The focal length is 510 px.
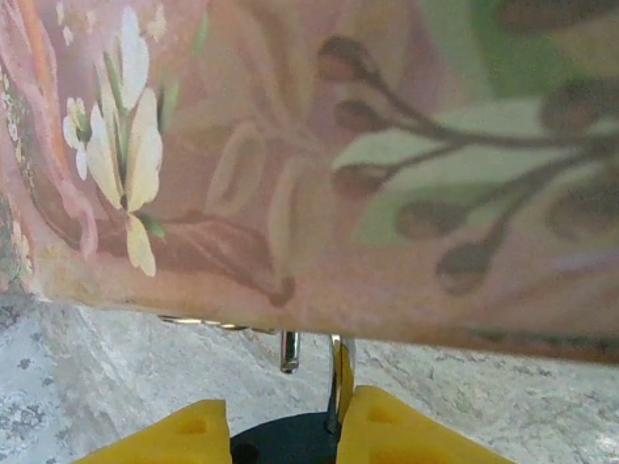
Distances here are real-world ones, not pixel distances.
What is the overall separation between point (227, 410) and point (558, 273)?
61 mm

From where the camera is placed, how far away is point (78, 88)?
2.85 inches

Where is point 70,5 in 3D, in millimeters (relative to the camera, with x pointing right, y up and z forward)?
(-33, 31, 68)

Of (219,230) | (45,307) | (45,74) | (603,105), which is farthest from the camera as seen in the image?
(45,307)

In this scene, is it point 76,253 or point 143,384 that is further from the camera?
point 143,384

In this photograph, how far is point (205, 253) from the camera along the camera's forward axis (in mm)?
61

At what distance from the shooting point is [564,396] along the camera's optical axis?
4.65 inches

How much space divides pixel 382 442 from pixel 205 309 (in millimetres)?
32

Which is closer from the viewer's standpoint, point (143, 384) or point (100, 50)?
point (100, 50)

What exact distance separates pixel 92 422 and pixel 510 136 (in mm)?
469

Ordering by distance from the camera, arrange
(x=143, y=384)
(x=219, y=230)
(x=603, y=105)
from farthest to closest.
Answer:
1. (x=143, y=384)
2. (x=219, y=230)
3. (x=603, y=105)

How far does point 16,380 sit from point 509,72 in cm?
64.0

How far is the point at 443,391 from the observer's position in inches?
5.61

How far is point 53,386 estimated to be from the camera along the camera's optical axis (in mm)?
572

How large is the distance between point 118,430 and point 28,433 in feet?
0.832

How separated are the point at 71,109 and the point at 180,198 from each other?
3.0 cm

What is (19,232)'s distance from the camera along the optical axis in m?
0.108

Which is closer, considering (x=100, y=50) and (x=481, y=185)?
(x=481, y=185)

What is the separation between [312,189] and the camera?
0.164 feet

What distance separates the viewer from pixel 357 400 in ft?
0.283

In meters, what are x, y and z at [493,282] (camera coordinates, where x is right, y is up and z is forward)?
(0.015, -0.004, 0.043)

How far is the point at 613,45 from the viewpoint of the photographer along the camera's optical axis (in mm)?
35

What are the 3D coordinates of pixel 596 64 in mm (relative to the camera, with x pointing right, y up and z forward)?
(19, 11, 36)
